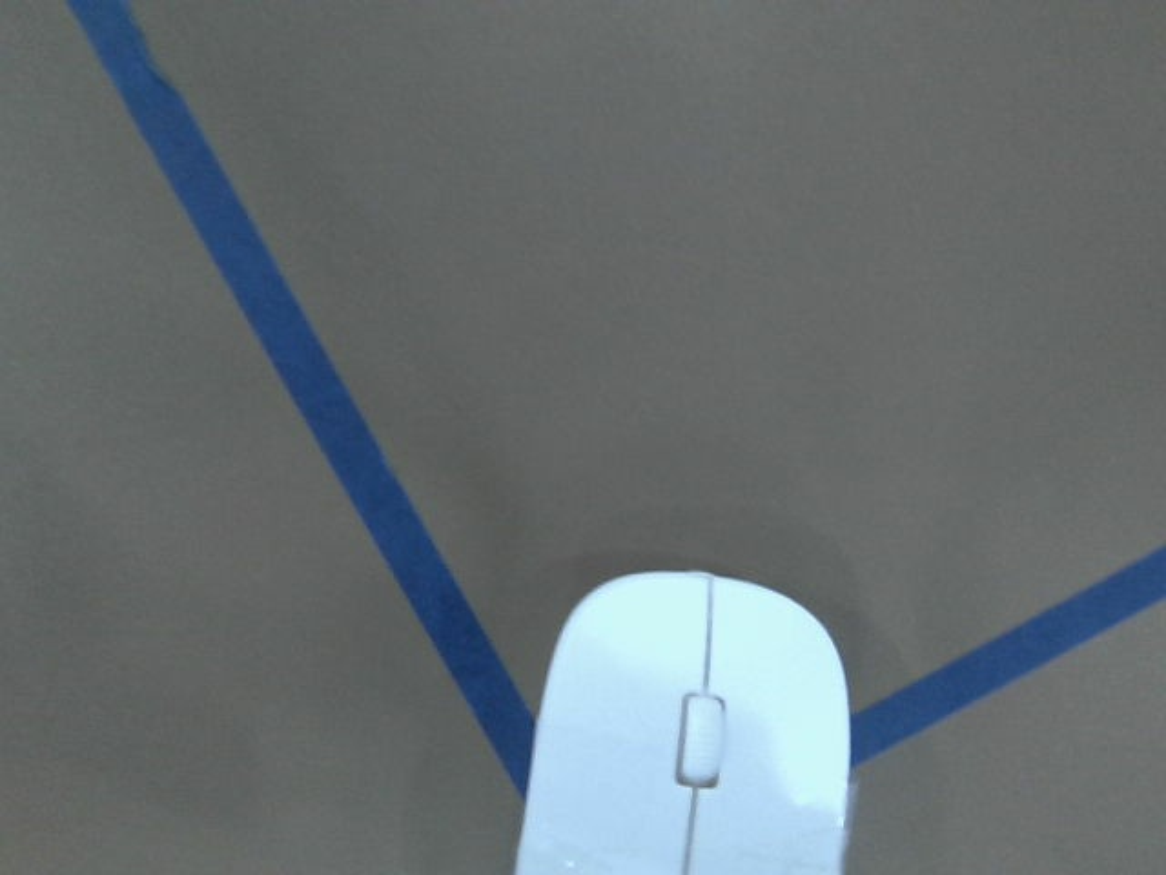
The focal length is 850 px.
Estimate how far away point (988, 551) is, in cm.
17.4
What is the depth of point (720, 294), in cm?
16.7
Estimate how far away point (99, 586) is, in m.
0.169
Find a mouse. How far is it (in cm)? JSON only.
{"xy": [689, 755], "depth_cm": 14.6}
